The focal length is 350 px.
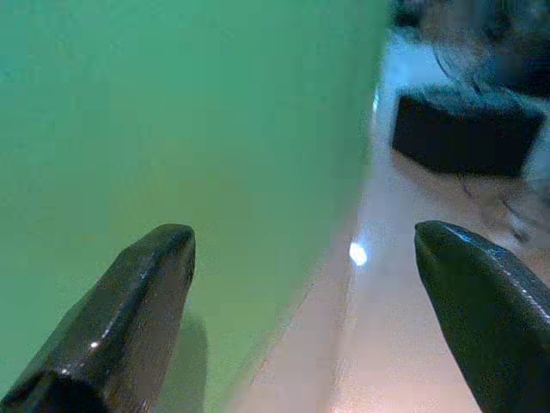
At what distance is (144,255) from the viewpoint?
75mm

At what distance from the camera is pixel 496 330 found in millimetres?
69

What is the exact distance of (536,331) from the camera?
6.1 cm

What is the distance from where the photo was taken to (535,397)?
62mm

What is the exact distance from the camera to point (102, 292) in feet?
0.216

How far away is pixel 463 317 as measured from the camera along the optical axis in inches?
3.18

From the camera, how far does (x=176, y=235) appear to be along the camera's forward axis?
87mm

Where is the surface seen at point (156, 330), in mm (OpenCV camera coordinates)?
(-26, 26, 73)

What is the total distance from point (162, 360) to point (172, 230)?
0.102 feet

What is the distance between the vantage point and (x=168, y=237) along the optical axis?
0.084 m

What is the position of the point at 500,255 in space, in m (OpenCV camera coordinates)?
(0.048, 0.010, 0.075)

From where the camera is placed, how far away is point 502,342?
6.8 centimetres

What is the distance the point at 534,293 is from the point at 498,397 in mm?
22

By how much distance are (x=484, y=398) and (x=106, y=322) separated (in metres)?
0.078

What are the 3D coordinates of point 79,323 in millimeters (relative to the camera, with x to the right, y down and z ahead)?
(-35, 20, 61)
